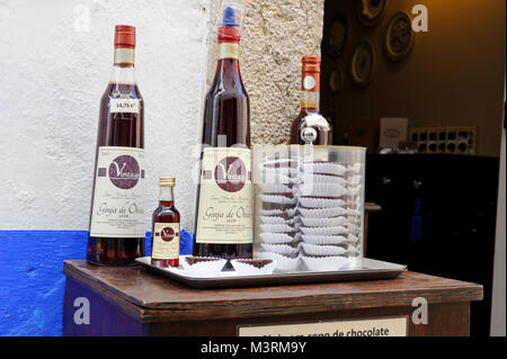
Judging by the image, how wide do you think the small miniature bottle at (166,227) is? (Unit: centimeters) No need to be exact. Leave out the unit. 4
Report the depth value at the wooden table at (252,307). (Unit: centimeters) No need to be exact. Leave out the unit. 108
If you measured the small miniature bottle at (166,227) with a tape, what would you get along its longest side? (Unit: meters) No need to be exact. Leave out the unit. 0.12
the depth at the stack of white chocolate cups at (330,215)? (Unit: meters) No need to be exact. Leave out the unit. 1.26
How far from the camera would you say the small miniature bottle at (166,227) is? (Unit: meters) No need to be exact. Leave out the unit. 1.23
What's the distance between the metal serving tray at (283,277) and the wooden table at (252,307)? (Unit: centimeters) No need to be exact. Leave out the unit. 11
